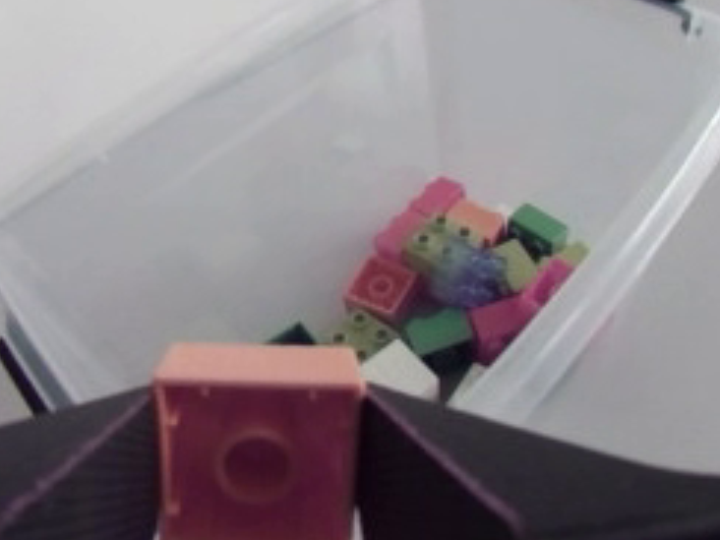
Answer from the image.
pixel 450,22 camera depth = 342 mm
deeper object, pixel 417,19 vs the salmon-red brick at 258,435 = pixel 417,19
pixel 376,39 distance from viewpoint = 325 mm
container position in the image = 225,184
